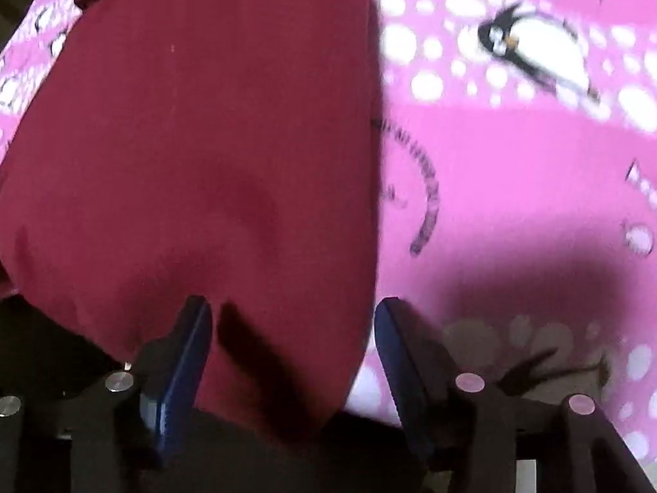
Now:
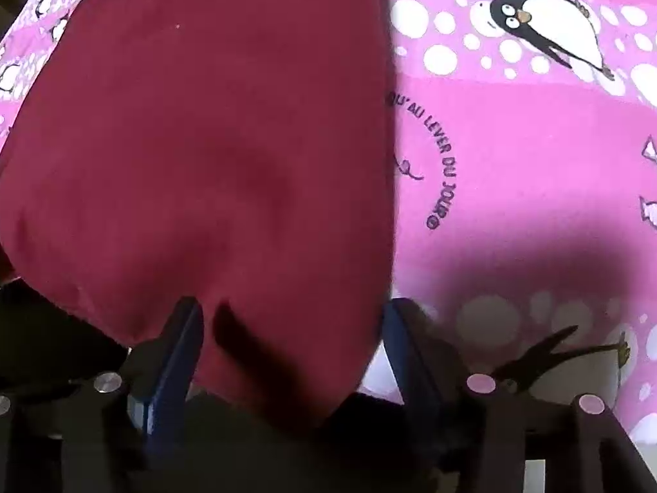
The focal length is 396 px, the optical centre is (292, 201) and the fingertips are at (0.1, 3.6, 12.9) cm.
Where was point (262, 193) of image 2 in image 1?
[253, 217]
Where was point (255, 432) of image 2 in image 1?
[253, 439]
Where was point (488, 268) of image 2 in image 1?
[469, 290]
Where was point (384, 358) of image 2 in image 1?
[374, 362]
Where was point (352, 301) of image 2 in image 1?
[339, 319]
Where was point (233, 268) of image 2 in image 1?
[226, 288]
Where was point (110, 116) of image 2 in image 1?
[107, 137]
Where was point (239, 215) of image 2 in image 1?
[230, 238]
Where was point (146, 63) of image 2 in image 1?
[142, 84]
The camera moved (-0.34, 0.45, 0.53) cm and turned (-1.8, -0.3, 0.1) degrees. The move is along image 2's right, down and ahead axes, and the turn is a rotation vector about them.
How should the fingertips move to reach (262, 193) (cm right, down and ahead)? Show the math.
Same point in image 1: (253, 217)
Lens distortion: small
Without the rotation = (253, 217) rotated by (1.8, 0.3, -0.1) degrees = (255, 205)
Parallax in y = 205 - 193 = 12 px
Pixels from centre = 205 - 201 = 4 px
Depth = (focal length * move down - pixels from centre * move ahead) / parallax = (396 * 0.45 - 4 * 0.53) / 12 = (178.2 - 2.12) / 12 = 176.08 / 12 = 14.7 cm
Right of the camera = (x - centre x) * depth / focal length = (262 - 292) * 14.7 / 396 = -1.1 cm
Down from the camera = (y - centre y) * depth / focal length = (193 - 201) * 14.7 / 396 = -0.3 cm
Offset = (right, down, depth) - fingertips = (-1.1, -0.3, 14.7) - (0.1, 3.6, 12.9) = (-1.2, -3.9, 1.8) cm
Would closing now pinch that exact spot? no
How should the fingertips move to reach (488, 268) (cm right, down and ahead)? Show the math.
Same point in image 1: (469, 290)
Lens distortion: too large to triangulate
Depth: about 11.1 cm
Right of the camera: about 6.1 cm
Down from the camera: about 2.1 cm
Offset = (right, down, depth) - fingertips = (6.1, 2.1, 11.1) - (0.1, 3.6, 12.9) = (6.0, -1.5, -1.8) cm
Would closing now pinch that exact spot? no
